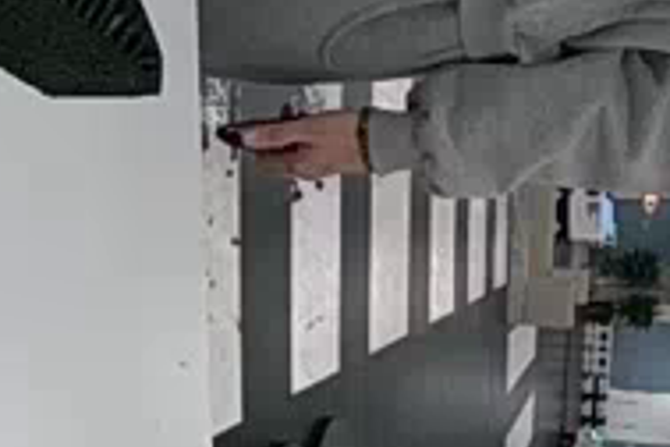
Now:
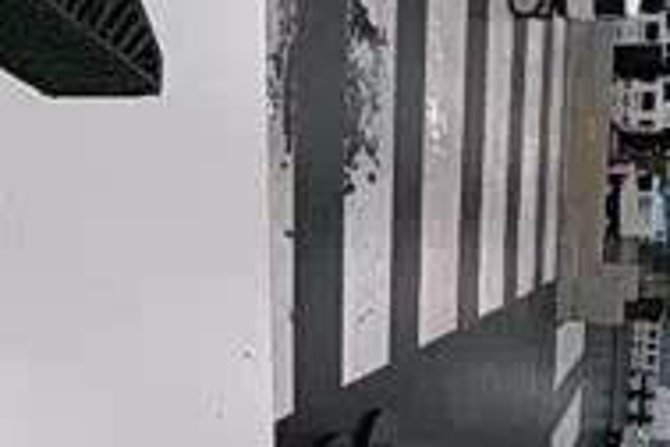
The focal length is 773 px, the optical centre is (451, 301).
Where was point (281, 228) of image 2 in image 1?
[228, 237]
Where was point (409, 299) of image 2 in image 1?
[359, 306]
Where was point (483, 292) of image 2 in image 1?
[434, 298]
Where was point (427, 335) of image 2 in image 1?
[377, 342]
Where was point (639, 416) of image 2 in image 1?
[592, 418]
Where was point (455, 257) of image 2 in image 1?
[405, 263]
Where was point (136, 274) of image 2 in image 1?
[66, 285]
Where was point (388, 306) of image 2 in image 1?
[337, 313]
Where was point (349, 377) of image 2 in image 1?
[298, 385]
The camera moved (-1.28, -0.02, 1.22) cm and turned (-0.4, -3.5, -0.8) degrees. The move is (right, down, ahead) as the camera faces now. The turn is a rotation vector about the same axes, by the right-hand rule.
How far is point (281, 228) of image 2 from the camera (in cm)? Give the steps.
Match in image 1: (228, 237)
Lens distortion: small
With the camera's turn undone = (228, 237) rotated by (0.4, 3.5, 0.8) degrees = (279, 230)
Disparity in x = 279 - 281 = -2 px, too small to triangulate
Depth: about 206.1 cm
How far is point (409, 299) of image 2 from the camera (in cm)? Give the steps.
Match in image 1: (359, 306)
Lens distortion: small
With the camera's turn undone = (359, 306) rotated by (0.4, 3.5, 0.8) degrees = (407, 300)
Disparity in x = 407 - 409 = -2 px, too small to triangulate
Depth: about 304.9 cm
